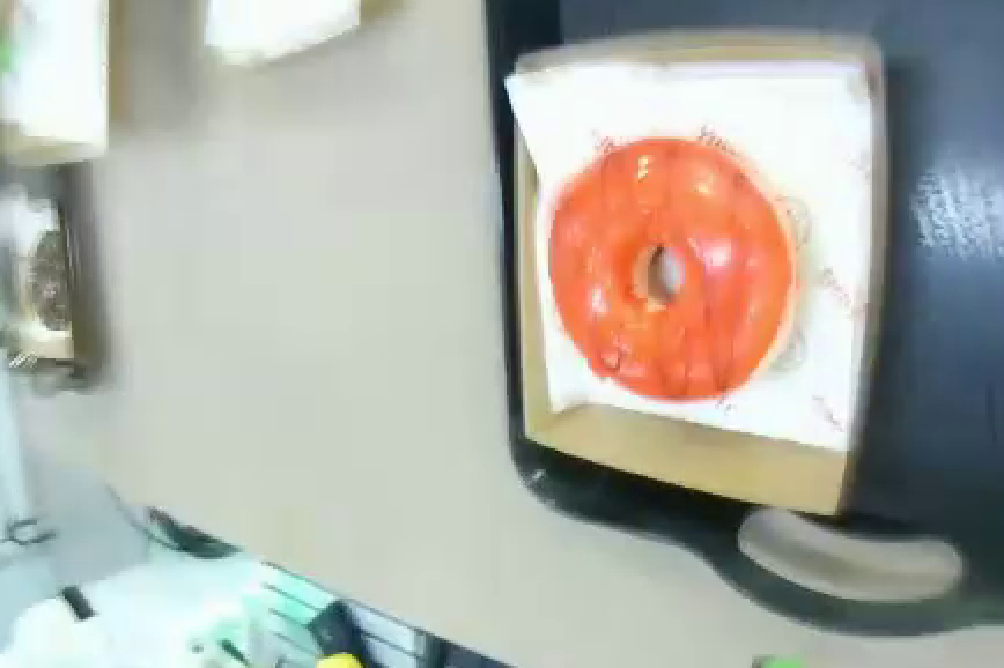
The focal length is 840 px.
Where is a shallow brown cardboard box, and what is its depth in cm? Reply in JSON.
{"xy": [734, 465], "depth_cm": 27.9}
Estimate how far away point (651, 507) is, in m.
0.321
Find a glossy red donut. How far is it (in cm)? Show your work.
Pixel: (672, 248)
Edges: (672, 139), (672, 398)
Size in the image = 398 - 139 = 259 px
Actual size ≈ 8.7 cm
Depth = focal length · actual size / size in the image = 840 · 8.7 / 259 = 28.2 cm
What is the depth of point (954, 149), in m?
0.224
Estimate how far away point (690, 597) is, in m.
0.340
